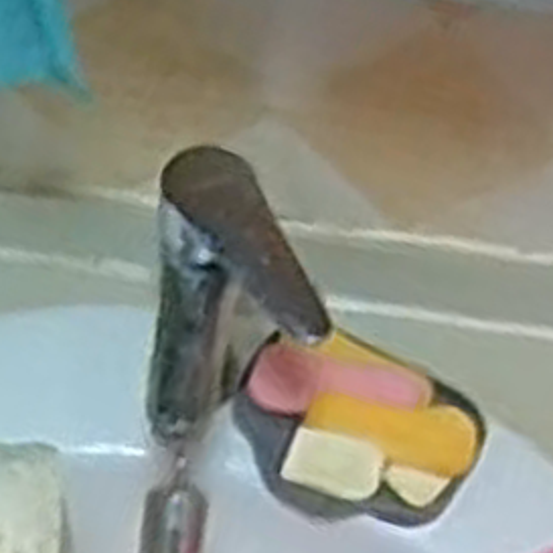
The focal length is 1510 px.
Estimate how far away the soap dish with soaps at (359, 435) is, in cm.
77.2
